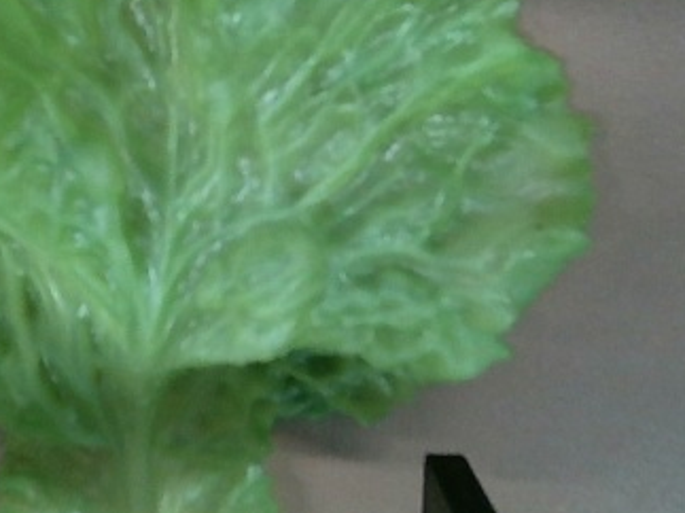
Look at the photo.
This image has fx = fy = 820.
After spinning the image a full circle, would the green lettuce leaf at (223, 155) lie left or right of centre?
left
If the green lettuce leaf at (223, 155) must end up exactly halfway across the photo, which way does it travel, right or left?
right
